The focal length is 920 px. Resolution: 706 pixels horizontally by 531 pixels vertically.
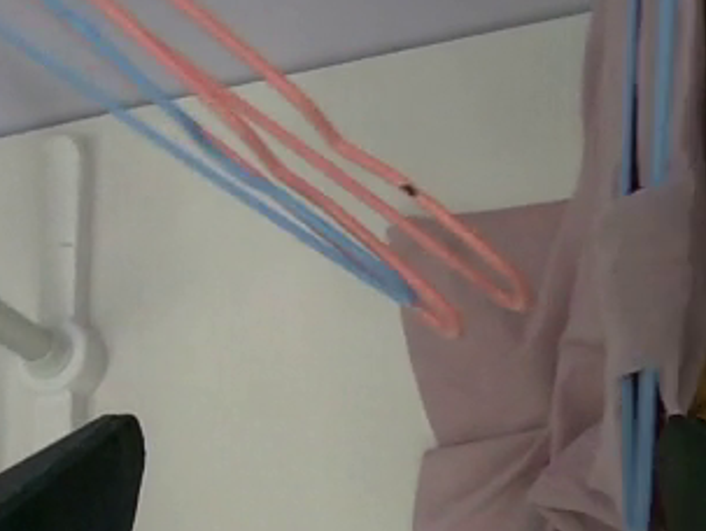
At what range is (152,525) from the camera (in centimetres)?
60.2

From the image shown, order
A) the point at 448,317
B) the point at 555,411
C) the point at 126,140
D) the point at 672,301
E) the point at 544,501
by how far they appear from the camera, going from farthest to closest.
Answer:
the point at 126,140, the point at 448,317, the point at 555,411, the point at 544,501, the point at 672,301

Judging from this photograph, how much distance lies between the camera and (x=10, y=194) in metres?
0.752

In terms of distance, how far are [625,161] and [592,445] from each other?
296 mm

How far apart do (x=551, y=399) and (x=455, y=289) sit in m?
0.105

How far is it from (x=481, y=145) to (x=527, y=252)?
3.76 inches

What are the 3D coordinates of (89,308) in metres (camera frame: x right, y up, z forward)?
(-0.194, -0.033, 0.687)

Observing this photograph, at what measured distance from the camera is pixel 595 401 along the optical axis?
51.8 centimetres

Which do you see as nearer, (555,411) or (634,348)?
(634,348)

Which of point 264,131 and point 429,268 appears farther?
point 264,131

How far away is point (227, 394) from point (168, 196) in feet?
0.567

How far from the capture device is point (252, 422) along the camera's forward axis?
0.616 meters

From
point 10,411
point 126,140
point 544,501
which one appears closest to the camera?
point 544,501

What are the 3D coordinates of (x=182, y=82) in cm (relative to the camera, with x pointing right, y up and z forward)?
(-12.7, 13.7, 70.4)

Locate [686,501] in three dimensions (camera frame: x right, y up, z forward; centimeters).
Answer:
(5.0, -3.5, 13.1)

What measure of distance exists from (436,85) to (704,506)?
0.598m

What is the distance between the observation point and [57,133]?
0.766 metres

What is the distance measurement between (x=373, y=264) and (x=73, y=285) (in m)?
0.226

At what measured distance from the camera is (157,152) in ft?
2.410

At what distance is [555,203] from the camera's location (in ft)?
2.056

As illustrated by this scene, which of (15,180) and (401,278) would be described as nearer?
(401,278)

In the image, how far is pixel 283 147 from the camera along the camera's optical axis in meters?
0.702

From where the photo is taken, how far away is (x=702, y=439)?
12.6 cm
